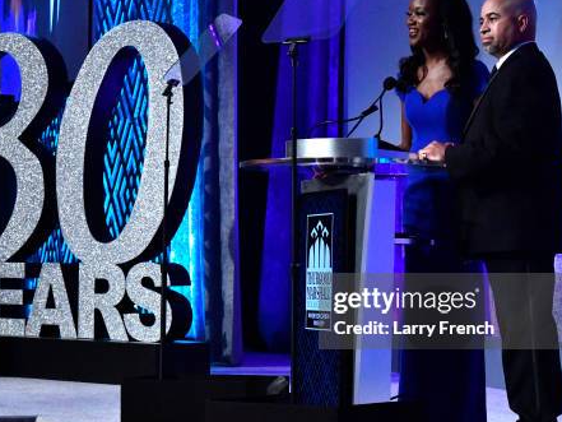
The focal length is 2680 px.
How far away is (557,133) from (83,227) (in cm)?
671

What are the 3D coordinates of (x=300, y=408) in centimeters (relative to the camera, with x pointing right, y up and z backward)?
(4, -43, -579)

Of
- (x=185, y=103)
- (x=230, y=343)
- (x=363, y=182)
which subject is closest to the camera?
(x=363, y=182)

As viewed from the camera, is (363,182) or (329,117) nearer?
(363,182)

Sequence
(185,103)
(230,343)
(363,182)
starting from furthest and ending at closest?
1. (230,343)
2. (185,103)
3. (363,182)

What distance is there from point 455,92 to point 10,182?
487 inches

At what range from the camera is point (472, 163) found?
20.5 ft

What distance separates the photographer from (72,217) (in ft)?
42.3

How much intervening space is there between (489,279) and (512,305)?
120 millimetres

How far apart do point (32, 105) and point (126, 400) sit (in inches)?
233

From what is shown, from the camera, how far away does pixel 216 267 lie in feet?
50.0

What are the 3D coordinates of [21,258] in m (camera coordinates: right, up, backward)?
(-1.29, -0.23, -13.30)

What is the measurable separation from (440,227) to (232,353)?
8.22 meters

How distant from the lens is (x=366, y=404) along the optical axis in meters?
5.92

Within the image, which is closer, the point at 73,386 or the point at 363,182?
the point at 363,182

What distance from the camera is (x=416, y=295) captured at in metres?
6.89

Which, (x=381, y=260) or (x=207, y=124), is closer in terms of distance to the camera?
(x=381, y=260)

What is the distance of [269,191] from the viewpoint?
16.2 m

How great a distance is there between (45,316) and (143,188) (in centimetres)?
115

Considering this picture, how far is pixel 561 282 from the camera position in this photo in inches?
446

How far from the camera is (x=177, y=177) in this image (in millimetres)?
11715

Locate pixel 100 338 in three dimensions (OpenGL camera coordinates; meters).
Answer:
(-0.86, -0.60, -12.64)

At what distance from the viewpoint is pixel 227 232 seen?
15.2 m
